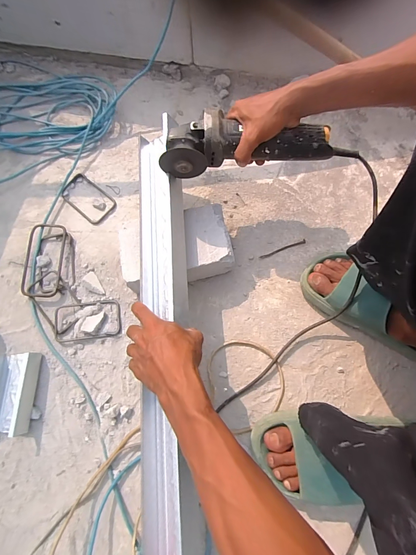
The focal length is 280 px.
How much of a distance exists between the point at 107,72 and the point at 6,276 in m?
0.56

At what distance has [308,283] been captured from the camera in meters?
0.52

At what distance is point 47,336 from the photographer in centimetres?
53.4

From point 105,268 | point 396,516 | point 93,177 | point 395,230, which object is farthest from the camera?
point 93,177

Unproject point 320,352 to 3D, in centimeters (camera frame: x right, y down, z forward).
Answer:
(20.6, 13.7, 51.7)

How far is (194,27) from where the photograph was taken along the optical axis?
0.61 metres

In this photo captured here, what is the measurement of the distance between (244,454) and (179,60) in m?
0.81

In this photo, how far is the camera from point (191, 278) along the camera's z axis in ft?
1.83

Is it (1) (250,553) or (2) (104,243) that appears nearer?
(1) (250,553)

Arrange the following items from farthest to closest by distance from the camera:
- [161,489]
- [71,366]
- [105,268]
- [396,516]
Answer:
1. [105,268]
2. [71,366]
3. [161,489]
4. [396,516]

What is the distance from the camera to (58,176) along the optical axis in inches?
25.39

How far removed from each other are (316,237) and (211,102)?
0.42 m

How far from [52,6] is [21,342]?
2.364 ft

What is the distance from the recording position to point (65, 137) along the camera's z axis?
25.90 inches

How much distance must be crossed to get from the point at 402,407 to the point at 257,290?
0.32 meters

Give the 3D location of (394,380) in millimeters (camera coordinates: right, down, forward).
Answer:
(333, 184, 505)

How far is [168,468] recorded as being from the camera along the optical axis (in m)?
0.39

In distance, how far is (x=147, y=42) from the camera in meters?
0.66

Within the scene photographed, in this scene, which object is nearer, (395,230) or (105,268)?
(395,230)

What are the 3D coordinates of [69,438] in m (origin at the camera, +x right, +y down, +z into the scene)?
(-0.239, 0.278, 0.488)

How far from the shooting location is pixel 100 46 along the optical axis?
68.5 cm

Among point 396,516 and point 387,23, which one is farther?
point 387,23

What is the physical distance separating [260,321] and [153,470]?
293 millimetres
